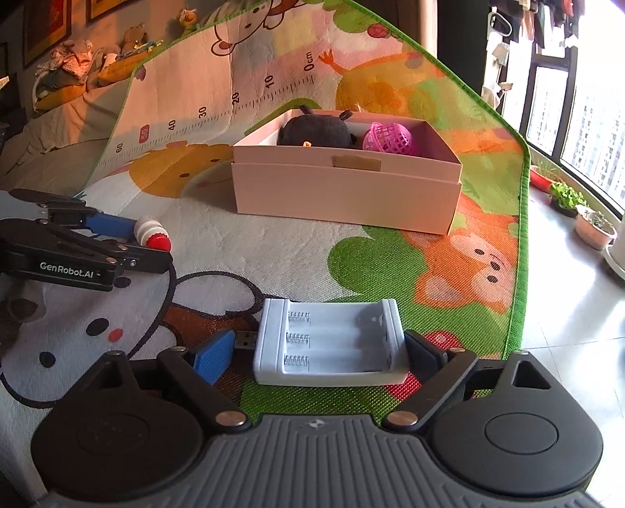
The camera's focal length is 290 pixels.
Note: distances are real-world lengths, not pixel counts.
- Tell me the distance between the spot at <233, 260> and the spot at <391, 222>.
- 13.2 cm.
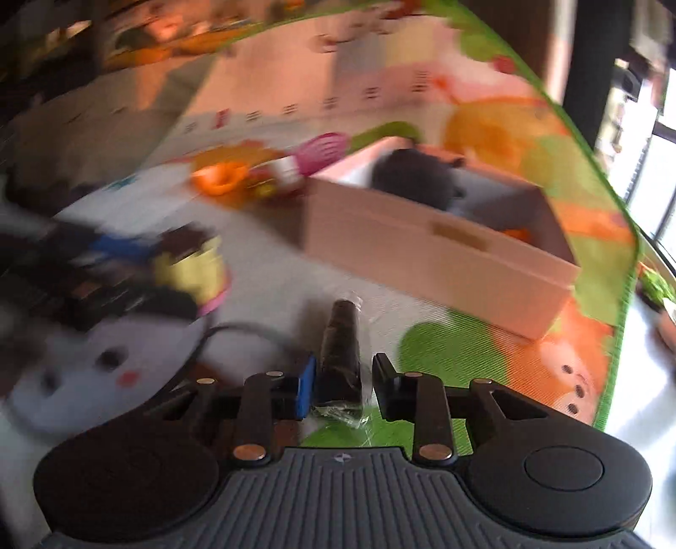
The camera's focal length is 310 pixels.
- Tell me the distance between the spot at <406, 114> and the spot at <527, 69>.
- 23.2 cm.
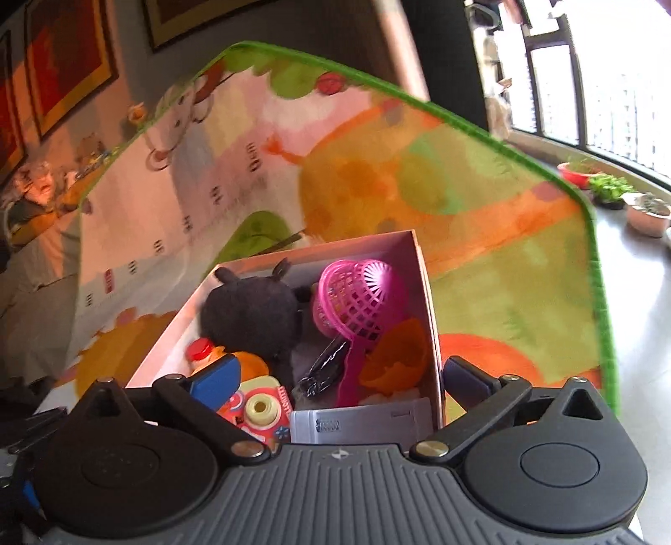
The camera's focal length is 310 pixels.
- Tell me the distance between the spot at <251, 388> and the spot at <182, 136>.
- 50.7 cm.
